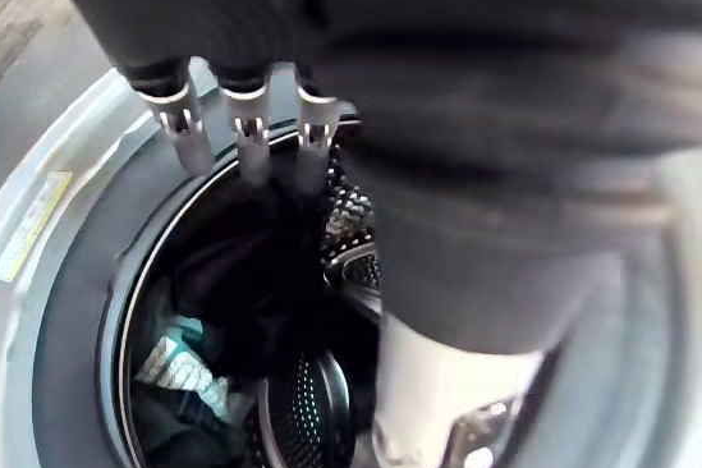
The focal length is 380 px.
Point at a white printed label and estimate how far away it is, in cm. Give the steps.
Pixel: (15, 252)
Opposite edges: (0, 280), (62, 171)
Size in pixels = sqrt((62 - 0)**2 + (280 - 171)**2) = 125 px
Actual size ~ 8.1 cm
Depth = focal length * actual size / size in pixels = 380 * 8.1 / 125 = 24.6 cm
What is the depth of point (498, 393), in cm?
8.2
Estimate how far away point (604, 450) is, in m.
0.131
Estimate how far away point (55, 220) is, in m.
0.253
